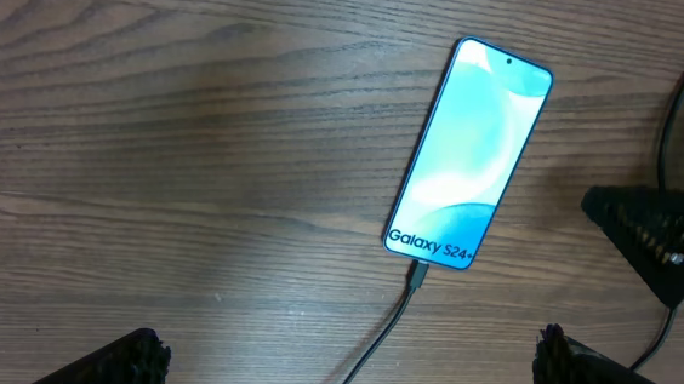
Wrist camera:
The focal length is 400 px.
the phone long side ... 0.16 m
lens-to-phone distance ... 0.27 m
